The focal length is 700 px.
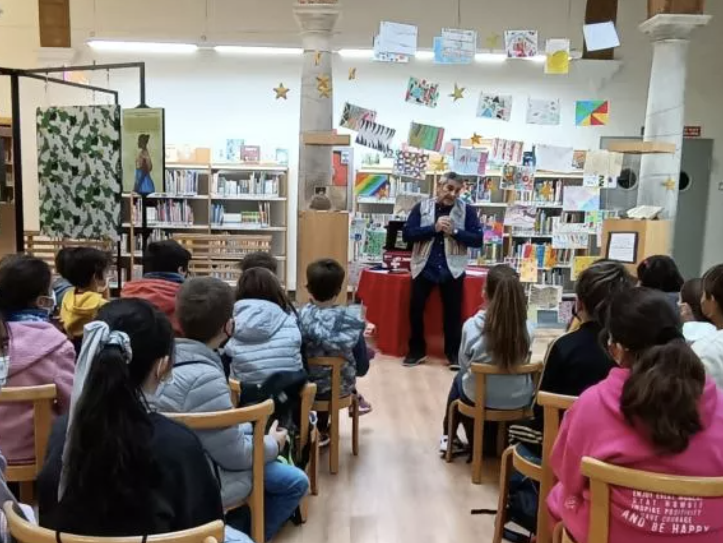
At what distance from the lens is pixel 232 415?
1.98m

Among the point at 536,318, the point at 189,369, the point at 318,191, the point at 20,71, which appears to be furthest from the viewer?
the point at 536,318

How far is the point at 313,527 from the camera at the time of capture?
2.97m

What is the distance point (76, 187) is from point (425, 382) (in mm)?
2920

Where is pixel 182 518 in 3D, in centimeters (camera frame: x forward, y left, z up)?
(152, 38, -53)

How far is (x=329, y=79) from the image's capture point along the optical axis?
634 centimetres

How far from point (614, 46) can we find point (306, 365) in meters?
4.06

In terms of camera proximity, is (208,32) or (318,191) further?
(208,32)

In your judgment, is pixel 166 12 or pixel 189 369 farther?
pixel 166 12

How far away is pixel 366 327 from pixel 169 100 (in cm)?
596

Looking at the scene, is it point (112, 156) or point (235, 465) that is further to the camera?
point (112, 156)

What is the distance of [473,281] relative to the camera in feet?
18.4

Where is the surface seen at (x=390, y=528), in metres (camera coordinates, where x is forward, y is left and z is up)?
(2.95, -0.12, -1.09)

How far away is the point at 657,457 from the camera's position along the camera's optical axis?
162 cm

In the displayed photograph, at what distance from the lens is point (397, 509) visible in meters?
3.12

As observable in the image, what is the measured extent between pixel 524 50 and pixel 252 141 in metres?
3.89

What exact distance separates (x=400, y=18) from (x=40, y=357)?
7.04 meters

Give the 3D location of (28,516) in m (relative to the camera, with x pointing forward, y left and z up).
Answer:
(1.60, 0.74, -0.55)

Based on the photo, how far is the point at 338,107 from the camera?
8656mm

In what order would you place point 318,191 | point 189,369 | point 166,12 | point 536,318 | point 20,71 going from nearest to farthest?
point 189,369 → point 20,71 → point 318,191 → point 536,318 → point 166,12

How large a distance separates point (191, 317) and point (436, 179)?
634cm

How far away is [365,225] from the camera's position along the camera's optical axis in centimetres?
803

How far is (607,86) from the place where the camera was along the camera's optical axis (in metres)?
8.53
